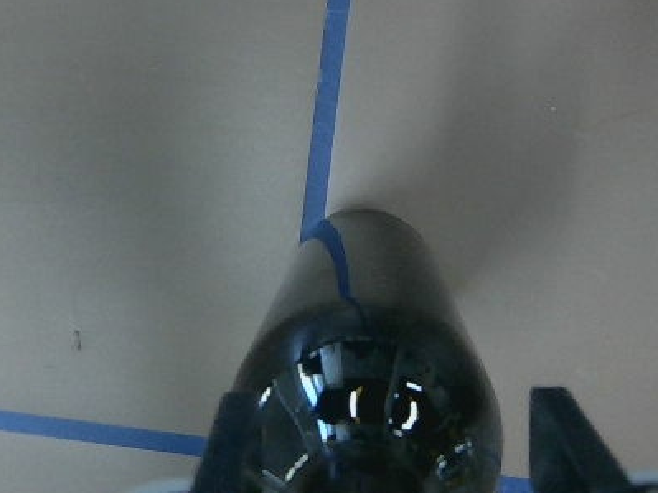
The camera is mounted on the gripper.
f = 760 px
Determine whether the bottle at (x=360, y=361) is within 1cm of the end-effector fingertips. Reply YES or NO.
NO
